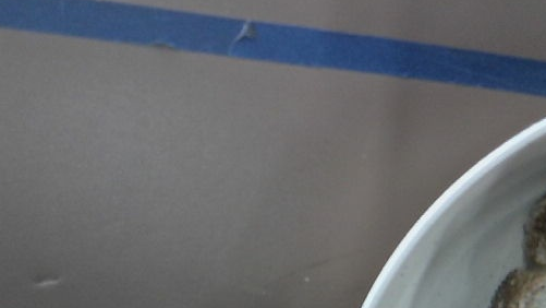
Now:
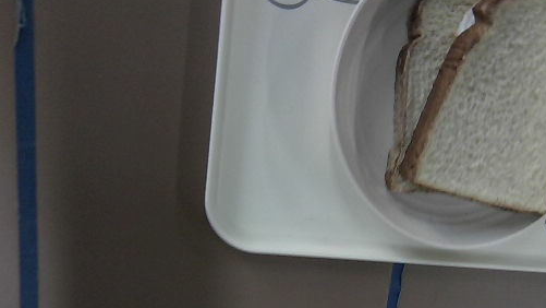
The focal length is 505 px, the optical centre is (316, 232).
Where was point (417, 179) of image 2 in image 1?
out of view
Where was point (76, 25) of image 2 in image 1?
out of view
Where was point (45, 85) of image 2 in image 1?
out of view
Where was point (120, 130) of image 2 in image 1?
out of view
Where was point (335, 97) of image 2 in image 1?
out of view
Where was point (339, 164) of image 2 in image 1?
out of view
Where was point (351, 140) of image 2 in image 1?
out of view
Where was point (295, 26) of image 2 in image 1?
out of view
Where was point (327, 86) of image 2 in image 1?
out of view
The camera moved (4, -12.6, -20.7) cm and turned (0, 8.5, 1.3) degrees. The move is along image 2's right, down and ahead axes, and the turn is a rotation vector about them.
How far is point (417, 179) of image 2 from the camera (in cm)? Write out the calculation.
Same point in image 1: out of view, so can't triangulate
Depth by eye ≈ 31.7 cm
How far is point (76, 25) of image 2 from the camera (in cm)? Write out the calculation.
Same point in image 1: out of view, so can't triangulate
Depth by eye ≈ 27.7 cm
